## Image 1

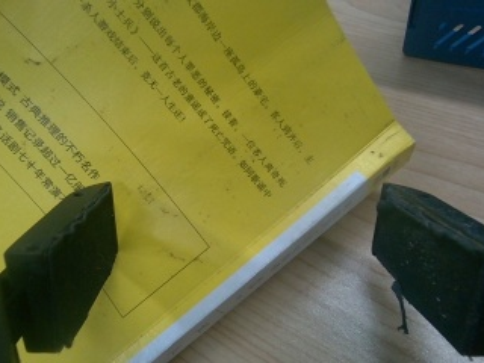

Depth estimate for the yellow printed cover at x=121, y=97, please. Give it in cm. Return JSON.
{"estimate_cm": 8.8}

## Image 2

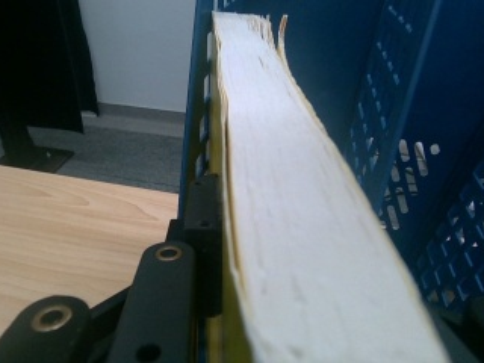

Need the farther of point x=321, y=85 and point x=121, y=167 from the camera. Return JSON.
{"estimate": "point x=121, y=167"}

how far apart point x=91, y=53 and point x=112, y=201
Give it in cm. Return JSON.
{"estimate_cm": 164.4}

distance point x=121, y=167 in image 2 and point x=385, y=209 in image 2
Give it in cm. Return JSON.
{"estimate_cm": 139.8}

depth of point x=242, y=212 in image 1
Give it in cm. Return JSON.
{"estimate_cm": 9.5}

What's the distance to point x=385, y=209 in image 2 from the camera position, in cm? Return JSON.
{"estimate_cm": 28.1}

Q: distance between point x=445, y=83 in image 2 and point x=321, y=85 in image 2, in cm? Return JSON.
{"estimate_cm": 7.5}

